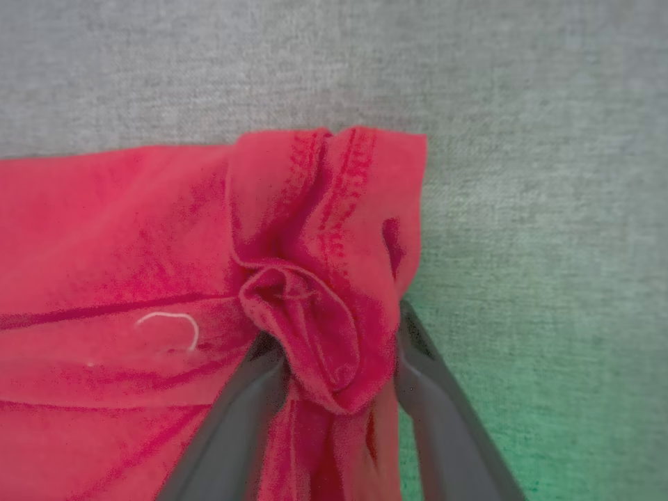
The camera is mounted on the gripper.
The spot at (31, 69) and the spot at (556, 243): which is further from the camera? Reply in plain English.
The spot at (31, 69), it's more distant.
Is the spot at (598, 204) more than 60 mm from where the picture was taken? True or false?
True.
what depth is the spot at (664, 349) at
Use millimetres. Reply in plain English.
Somewhere near 79 mm.
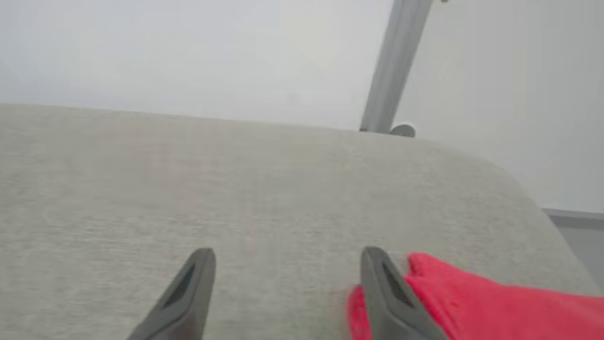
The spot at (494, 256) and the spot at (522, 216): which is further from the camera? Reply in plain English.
The spot at (522, 216), it's more distant.
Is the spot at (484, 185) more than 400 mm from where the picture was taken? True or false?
False.
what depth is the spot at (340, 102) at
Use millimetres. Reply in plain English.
Somewhere near 525 mm.
